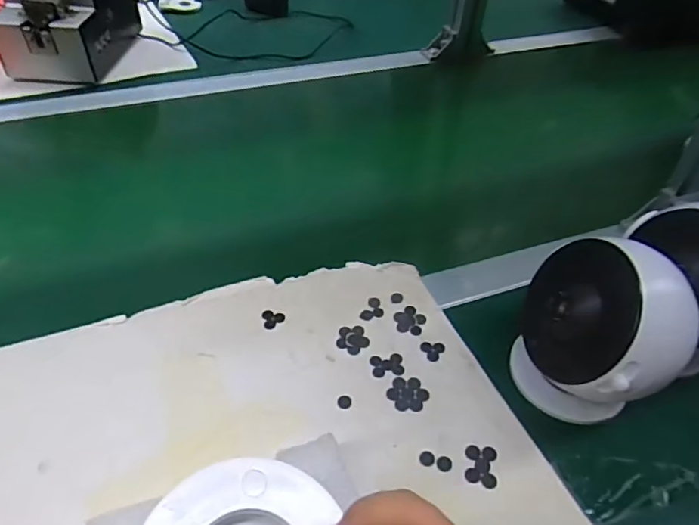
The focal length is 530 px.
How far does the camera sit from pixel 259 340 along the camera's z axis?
1.394ft

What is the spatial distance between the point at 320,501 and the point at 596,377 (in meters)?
0.20

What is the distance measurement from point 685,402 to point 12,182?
1248mm

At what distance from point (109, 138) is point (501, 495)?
3.717ft

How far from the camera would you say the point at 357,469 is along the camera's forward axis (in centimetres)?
35.4

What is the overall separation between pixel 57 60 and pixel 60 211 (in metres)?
0.59

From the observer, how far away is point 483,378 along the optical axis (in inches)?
16.33

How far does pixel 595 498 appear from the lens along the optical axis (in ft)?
1.16

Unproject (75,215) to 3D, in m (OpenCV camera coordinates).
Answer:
(-0.629, -0.108, 1.212)

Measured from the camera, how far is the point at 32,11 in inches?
26.38

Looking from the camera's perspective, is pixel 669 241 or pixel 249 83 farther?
pixel 249 83

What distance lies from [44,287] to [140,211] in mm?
281

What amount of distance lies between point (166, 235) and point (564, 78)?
3.112ft

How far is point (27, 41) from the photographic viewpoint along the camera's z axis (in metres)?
0.67

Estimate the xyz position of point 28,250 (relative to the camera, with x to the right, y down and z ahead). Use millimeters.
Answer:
(-729, -28, 1195)

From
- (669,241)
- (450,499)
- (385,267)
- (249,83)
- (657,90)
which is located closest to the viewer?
(450,499)

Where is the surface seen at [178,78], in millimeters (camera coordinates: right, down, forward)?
(-243, -261, 753)

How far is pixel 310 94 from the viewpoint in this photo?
1.28 meters

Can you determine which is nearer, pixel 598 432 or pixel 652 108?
pixel 598 432

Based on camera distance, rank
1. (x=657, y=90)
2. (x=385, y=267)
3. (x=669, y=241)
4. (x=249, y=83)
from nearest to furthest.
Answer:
(x=669, y=241) < (x=385, y=267) < (x=249, y=83) < (x=657, y=90)

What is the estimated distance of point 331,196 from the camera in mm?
1356

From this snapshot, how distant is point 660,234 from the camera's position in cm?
40.2

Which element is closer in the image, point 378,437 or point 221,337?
point 378,437
